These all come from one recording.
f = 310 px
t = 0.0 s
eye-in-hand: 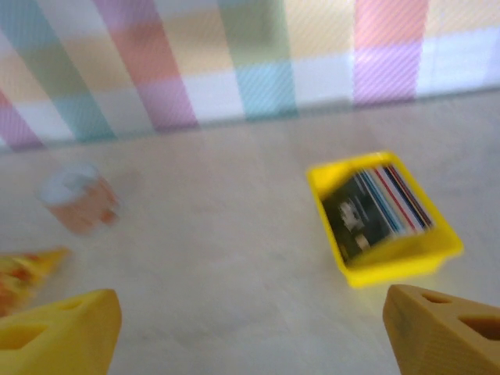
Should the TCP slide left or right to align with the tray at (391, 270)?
right
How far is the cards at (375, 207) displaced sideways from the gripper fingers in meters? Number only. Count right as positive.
0.114
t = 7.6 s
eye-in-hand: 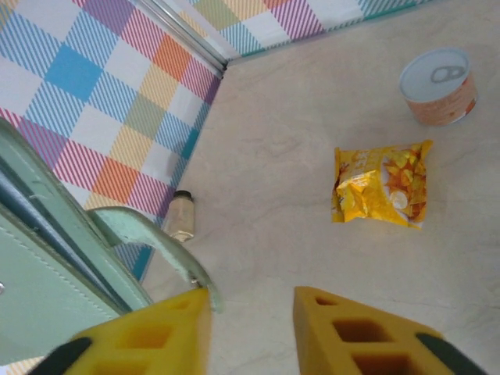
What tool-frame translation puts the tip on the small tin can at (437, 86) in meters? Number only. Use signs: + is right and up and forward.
[0.223, 0.022, 0.308]
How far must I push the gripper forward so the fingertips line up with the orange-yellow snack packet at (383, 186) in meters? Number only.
0.248
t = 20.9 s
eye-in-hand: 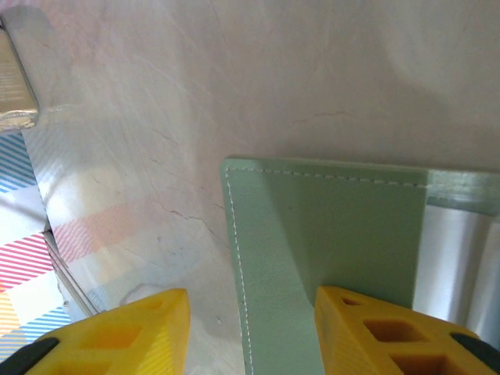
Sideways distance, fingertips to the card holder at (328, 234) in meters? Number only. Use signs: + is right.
0.022
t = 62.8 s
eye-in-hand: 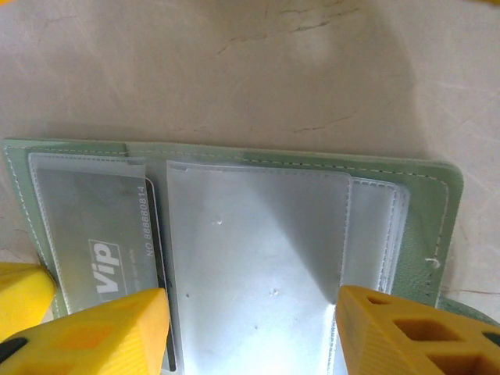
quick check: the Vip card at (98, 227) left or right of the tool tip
left
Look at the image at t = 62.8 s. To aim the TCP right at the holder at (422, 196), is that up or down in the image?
up
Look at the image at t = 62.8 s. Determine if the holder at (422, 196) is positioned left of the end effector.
no
